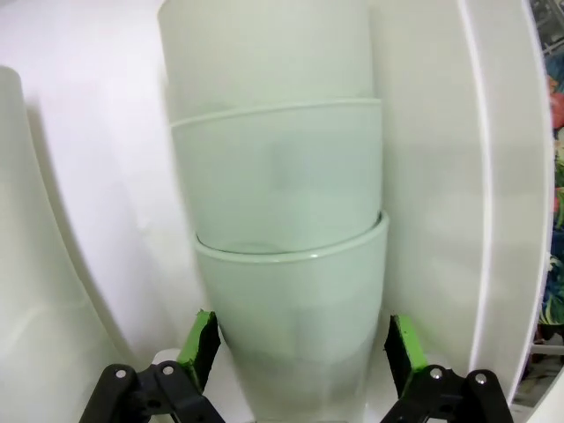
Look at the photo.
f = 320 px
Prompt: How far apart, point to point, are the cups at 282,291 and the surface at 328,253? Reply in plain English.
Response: Measured point to point, the cups at 282,291 and the surface at 328,253 are 18 mm apart.

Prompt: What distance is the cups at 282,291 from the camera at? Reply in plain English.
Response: The distance between the lens and the cups at 282,291 is 98 mm.

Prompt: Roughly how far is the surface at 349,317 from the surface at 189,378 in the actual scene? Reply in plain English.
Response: The surface at 349,317 and the surface at 189,378 are 55 mm apart.

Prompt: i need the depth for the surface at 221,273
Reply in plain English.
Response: The camera's distance to the surface at 221,273 comes out to 102 mm.

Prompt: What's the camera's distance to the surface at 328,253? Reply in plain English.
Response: The surface at 328,253 is at a depth of 96 mm.

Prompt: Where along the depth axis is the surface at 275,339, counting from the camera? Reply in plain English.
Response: From the look of it, the surface at 275,339 is 104 mm from the camera.

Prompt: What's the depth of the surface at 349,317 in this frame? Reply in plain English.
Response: In this image, the depth of the surface at 349,317 is roughly 103 mm.

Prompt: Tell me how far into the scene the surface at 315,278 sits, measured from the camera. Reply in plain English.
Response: In this image, the depth of the surface at 315,278 is roughly 96 mm.

